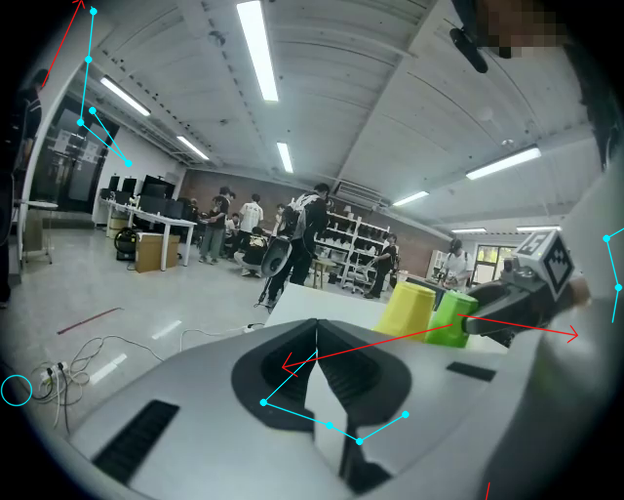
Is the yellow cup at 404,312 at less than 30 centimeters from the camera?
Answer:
Yes
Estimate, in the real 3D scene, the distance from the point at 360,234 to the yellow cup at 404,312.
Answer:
~424 centimeters
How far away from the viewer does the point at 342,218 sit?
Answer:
~411 centimeters
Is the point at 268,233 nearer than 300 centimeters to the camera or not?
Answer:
No
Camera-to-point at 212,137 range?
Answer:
~270 centimeters
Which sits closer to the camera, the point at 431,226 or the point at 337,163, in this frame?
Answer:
The point at 337,163
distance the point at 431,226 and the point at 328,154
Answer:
~403 centimeters
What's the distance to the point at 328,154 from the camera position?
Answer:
~288 centimeters
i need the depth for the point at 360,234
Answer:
~416 centimeters
